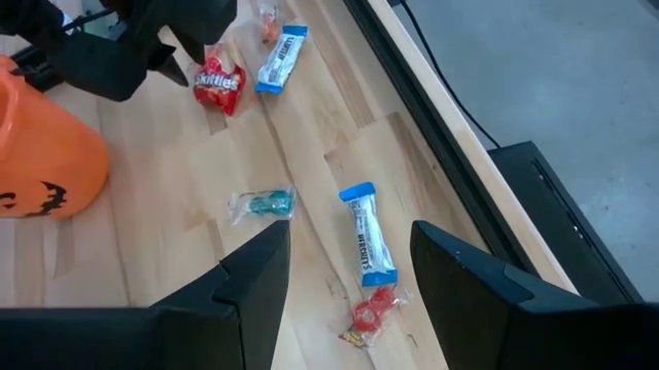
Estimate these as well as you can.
Q: Measure how far the blue-and-white bar at column 368, row 235 is from the gripper's fingertips. A rough figure will do. Tell me briefly.
A: Roughly 183 mm.
